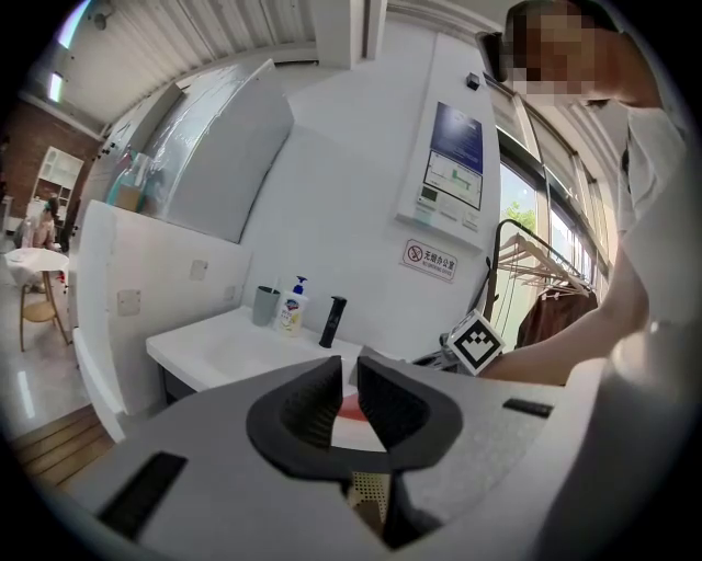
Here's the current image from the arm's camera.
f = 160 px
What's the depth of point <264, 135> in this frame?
The camera is 52.2 cm from point <264, 135>.
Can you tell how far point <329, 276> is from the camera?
It's roughly 65.5 cm from the lens.
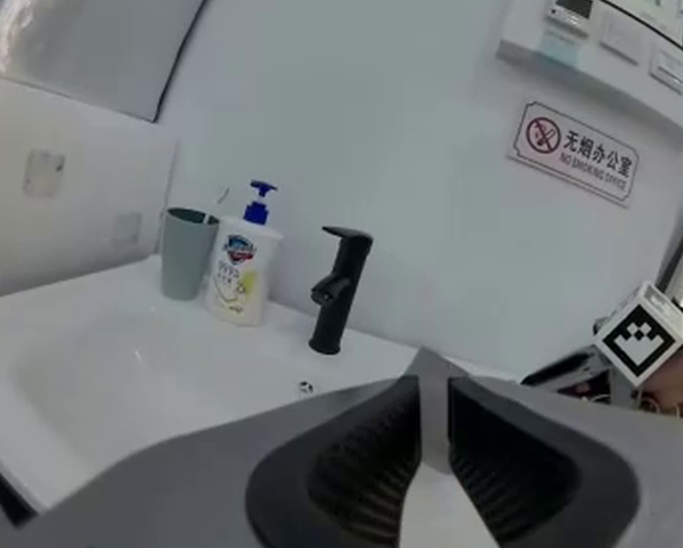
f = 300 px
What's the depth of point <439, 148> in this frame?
The camera is 45.3 cm from point <439, 148>.
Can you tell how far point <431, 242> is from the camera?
It's roughly 48.5 cm from the lens.
